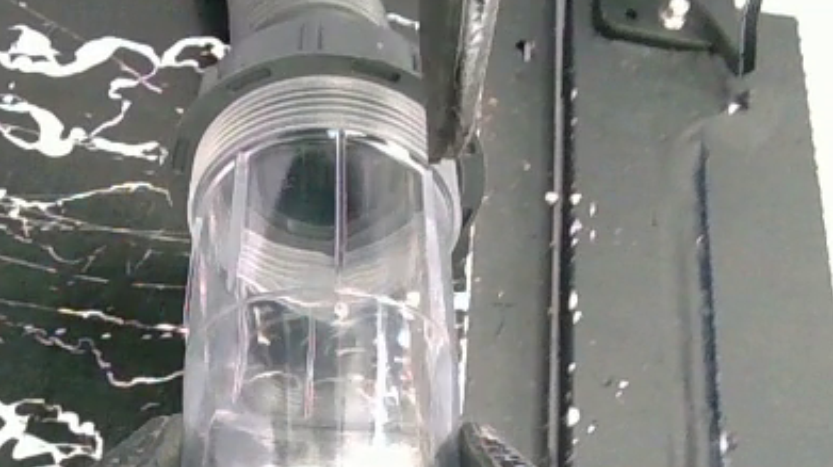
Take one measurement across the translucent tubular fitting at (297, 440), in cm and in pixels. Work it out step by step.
Real size: about 4.4 cm
Edge pixels: (185, 434), (453, 449)
Size in pixels = sqrt((453 - 185)^2 + (449 - 434)^2) = 268 px
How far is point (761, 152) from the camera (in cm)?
38.1
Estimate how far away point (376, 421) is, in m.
0.128
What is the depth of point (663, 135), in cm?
38.0
